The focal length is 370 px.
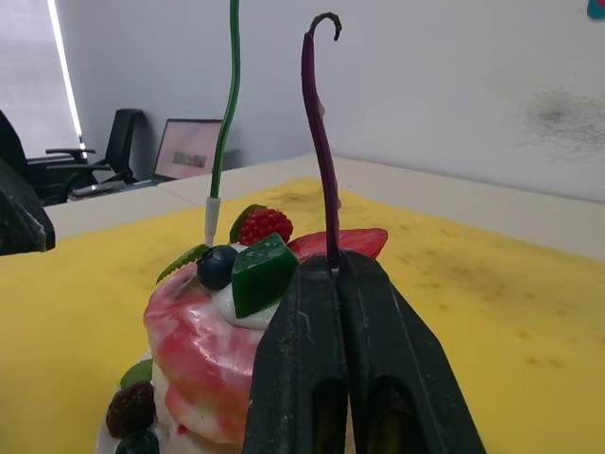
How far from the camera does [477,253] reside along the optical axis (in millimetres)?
315

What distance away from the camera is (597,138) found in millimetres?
490

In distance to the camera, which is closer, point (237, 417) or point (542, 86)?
point (237, 417)

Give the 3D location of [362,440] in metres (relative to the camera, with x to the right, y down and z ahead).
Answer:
(0.010, 0.036, 0.061)

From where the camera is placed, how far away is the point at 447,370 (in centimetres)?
6.1

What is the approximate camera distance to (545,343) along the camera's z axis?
0.202m

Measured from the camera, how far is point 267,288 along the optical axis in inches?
4.36

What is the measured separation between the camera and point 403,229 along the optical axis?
1.226ft

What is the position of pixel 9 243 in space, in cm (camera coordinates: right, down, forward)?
(-7.9, 0.5, 9.8)

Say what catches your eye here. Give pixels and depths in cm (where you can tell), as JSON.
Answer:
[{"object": "reddish-brown candle", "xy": [321, 142], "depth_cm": 9.5}, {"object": "green candle", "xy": [229, 105]}]

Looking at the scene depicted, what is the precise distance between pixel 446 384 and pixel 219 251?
0.082 m

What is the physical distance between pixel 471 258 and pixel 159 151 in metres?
1.088

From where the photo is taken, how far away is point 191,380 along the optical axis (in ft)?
0.347

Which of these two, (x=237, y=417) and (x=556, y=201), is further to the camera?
(x=556, y=201)

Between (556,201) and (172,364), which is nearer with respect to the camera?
(172,364)

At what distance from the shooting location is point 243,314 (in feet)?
0.363

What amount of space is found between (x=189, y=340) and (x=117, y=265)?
0.724ft

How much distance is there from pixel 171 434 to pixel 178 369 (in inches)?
1.11
